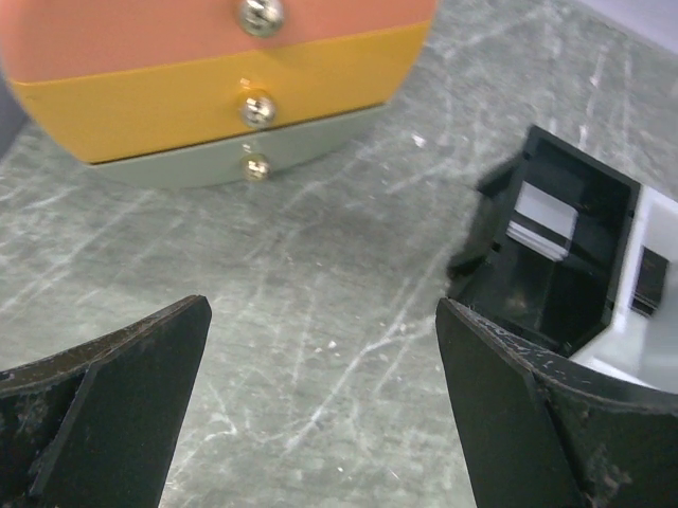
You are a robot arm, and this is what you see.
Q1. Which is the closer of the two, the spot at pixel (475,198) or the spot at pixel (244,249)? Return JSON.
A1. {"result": "spot at pixel (244,249)"}

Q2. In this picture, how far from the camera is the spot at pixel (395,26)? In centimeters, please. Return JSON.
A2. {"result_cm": 23.3}

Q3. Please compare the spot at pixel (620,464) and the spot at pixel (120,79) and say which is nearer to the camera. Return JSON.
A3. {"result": "spot at pixel (620,464)"}

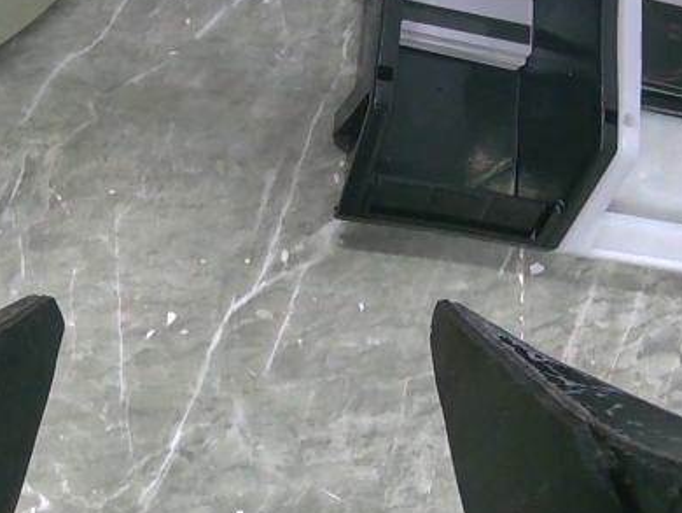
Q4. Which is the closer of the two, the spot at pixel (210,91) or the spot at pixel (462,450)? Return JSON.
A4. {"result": "spot at pixel (462,450)"}

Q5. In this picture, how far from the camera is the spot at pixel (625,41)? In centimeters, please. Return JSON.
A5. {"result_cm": 34.2}

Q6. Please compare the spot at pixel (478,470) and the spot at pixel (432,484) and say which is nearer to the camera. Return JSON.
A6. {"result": "spot at pixel (478,470)"}

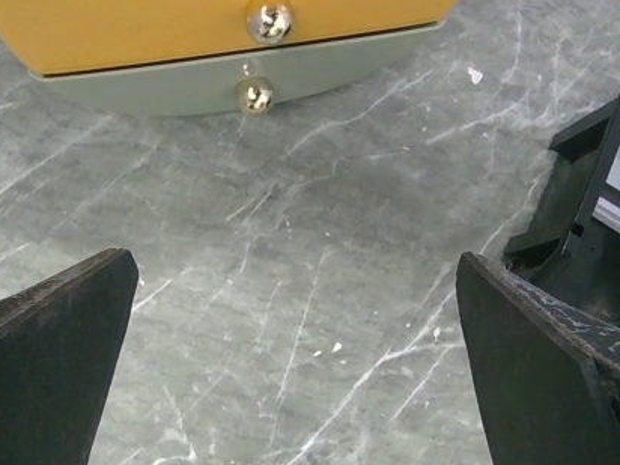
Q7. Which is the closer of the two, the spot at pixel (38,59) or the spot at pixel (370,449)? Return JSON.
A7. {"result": "spot at pixel (38,59)"}

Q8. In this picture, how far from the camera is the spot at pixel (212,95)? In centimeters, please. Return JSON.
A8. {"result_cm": 34.0}

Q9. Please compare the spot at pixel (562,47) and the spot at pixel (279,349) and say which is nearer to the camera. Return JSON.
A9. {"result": "spot at pixel (279,349)"}

